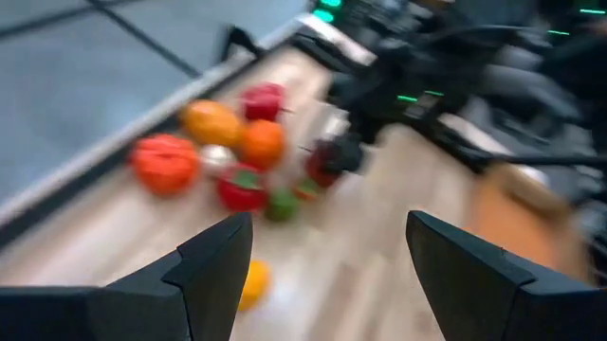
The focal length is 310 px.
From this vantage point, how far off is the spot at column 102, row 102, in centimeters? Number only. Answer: 145.5
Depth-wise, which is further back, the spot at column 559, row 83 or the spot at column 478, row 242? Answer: spot at column 559, row 83
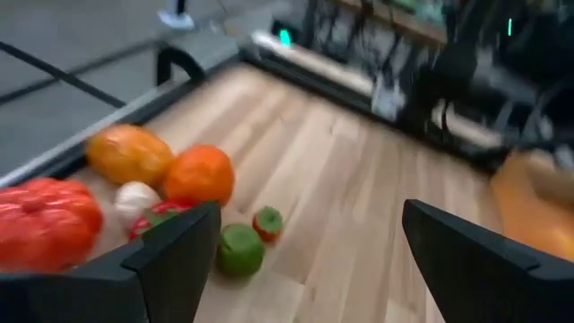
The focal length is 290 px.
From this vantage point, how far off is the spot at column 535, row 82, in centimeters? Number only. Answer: 149.2
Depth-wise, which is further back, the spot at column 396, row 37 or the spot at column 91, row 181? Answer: spot at column 396, row 37
